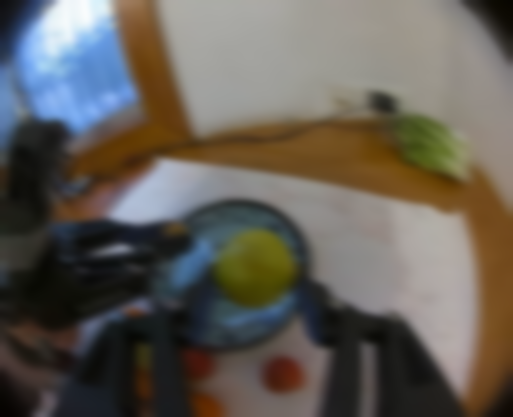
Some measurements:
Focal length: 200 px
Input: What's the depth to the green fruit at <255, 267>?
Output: 0.093 meters, roughly.
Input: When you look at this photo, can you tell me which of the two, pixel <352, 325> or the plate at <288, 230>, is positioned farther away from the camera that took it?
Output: The plate at <288, 230>, it's more distant.
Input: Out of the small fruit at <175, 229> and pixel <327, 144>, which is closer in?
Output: The small fruit at <175, 229> sits closer.
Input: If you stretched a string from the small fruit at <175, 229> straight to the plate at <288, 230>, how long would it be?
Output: Looks like 0.115 meters.
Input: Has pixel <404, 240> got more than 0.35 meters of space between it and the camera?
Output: no
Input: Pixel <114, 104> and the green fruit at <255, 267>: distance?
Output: That's roughly 0.845 meters.
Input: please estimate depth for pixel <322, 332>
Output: I'd say 0.061 meters.
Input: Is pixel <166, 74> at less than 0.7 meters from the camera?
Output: yes
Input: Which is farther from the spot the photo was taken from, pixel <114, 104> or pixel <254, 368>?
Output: It's pixel <114, 104>.
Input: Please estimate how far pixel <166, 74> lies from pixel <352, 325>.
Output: I get 0.481 meters.
